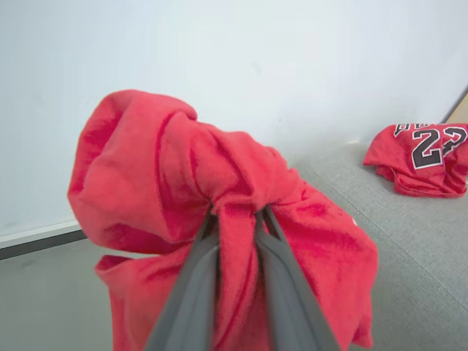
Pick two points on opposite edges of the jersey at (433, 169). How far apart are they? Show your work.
Real size ≈ 12.9 cm
Opposite edges: (433, 196), (434, 124)
Size in the image = sqrt((434 - 433)^2 + (196 - 124)^2) = 72 px
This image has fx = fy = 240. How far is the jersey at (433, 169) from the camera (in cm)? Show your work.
Depth = focal length * real size / size in the image = 240 * 12.9 / 72 = 43.0 cm
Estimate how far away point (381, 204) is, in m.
0.406
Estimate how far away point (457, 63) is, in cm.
103.1
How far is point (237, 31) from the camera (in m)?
0.485
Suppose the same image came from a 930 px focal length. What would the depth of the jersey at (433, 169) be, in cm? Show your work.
Depth = focal length * real size / size in the image = 930 * 12.9 / 72 = 166.6 cm
